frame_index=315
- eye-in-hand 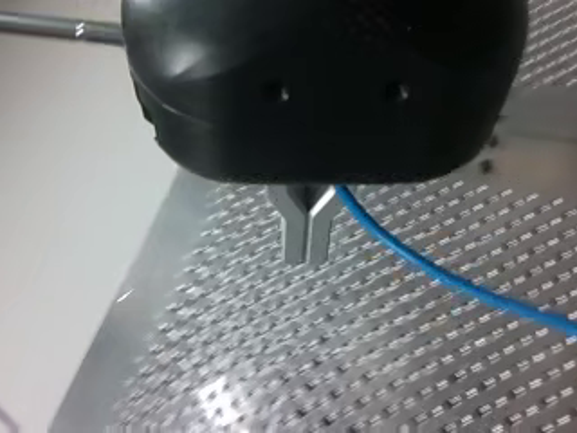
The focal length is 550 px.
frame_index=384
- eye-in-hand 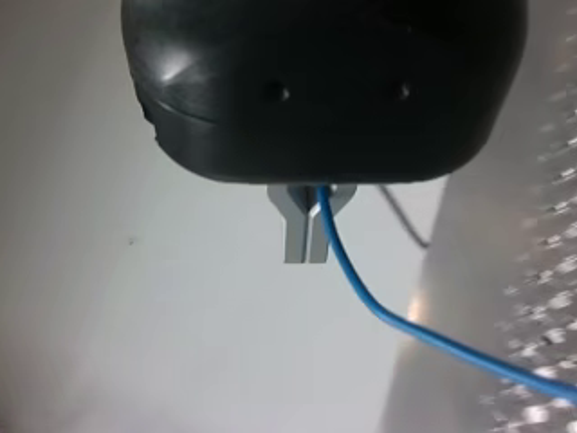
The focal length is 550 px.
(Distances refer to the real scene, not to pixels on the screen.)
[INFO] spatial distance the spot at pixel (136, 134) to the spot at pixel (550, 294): 1306 mm.
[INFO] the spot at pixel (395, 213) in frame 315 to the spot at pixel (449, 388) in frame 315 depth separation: 85 mm.
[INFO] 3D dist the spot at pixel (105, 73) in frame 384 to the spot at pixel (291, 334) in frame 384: 998 mm.
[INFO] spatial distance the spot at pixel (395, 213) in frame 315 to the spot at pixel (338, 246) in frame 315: 59 mm.
